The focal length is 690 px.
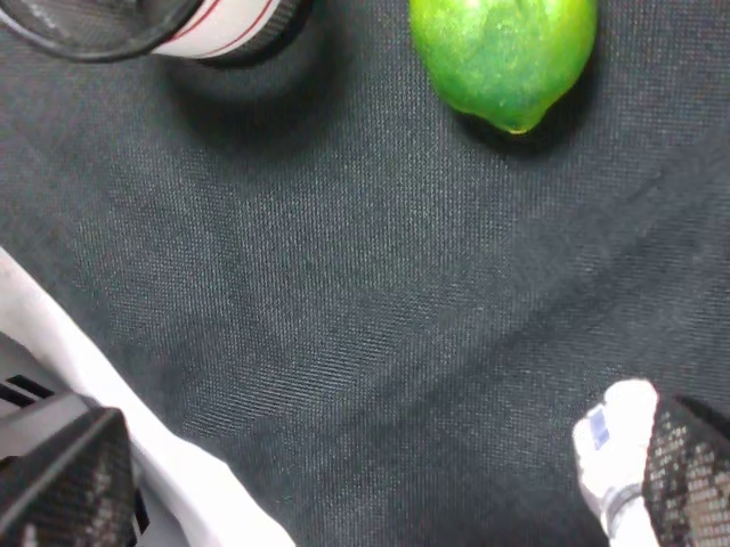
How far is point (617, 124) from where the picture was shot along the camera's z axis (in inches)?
10.38

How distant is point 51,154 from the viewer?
1.058 feet

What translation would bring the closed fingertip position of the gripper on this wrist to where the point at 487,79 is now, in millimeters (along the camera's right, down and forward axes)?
(35, -91, 99)

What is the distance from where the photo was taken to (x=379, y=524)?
330 mm

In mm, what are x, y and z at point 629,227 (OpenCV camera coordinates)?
(102, -18, 272)

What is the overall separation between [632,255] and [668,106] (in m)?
0.06

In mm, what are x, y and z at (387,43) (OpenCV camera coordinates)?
(8, -91, 276)

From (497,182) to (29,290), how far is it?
23.3 cm

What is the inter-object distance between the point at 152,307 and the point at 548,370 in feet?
0.60

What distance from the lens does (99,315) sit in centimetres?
33.9

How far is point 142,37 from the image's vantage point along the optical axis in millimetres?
200

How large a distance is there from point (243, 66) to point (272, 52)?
14 mm

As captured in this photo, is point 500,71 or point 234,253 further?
point 234,253

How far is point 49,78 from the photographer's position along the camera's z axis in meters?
0.31

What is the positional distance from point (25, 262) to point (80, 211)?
42 millimetres

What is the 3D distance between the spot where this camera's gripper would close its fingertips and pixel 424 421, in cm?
19.7

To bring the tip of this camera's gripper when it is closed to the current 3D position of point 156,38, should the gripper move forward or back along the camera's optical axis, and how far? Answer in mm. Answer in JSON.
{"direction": "forward", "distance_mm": 80}

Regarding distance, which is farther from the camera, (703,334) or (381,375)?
(381,375)

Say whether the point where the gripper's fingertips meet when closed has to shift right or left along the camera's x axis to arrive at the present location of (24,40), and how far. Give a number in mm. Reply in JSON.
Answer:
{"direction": "left", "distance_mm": 105}

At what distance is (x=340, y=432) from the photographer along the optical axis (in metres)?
0.32

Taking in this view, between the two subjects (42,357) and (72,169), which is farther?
(42,357)

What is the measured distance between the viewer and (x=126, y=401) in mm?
349

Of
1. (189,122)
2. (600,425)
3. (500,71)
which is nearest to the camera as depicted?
(500,71)

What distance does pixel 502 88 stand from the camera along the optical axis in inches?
8.66

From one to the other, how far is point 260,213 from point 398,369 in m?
0.09

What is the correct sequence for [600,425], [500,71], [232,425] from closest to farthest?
1. [500,71]
2. [600,425]
3. [232,425]

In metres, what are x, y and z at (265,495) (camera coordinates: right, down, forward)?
(-0.050, 0.108, 0.342)
